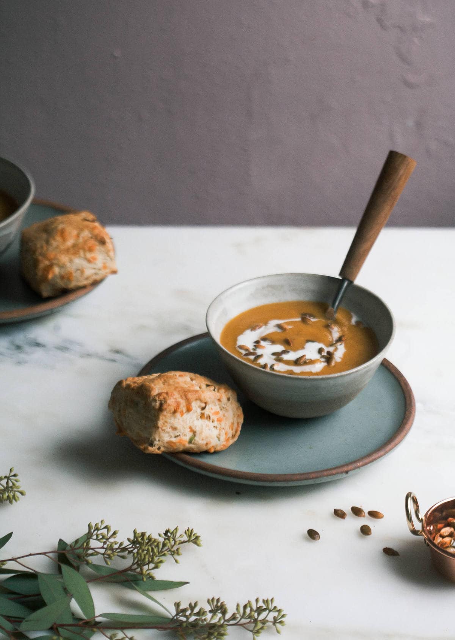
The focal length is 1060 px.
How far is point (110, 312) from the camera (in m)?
1.00
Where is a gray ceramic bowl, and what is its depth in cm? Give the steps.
Pixel: (299, 386)
Opposite edges: (206, 321), (380, 363)
Span in pixels = sqrt((380 - 206)^2 + (363 - 321)^2) = 179 px
Physical span: about 13.5 cm
Distance from the camera = focal length * physical span / span in pixels = 1060 * 13.5 / 179 = 79.9 cm
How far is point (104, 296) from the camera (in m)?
1.02
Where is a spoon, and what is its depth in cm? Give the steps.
Pixel: (373, 220)
Opposite edges: (328, 318), (404, 155)
Span in pixels = sqrt((404 - 328)^2 + (318 - 155)^2) = 180 px
Physical span: about 14.7 cm
Distance from the camera = focal length * physical span / span in pixels = 1060 * 14.7 / 180 = 86.6 cm
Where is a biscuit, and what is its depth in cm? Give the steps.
Pixel: (175, 412)
Opposite edges: (109, 404), (242, 420)
Span in pixels = sqrt((242 - 109)^2 + (420 - 404)^2) = 134 px
Physical span: about 9.6 cm
Distance from the camera = focal length * physical span / span in pixels = 1060 * 9.6 / 134 = 75.9 cm
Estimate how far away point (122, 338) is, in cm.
95.3
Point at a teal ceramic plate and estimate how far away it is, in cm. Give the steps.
Pixel: (294, 435)
Opposite edges: (138, 374), (404, 437)
Span in pixels = sqrt((404 - 138)^2 + (437 - 374)^2) = 273 px
Physical span: about 20.5 cm
Distance from the camera = focal length * physical span / span in pixels = 1060 * 20.5 / 273 = 79.6 cm
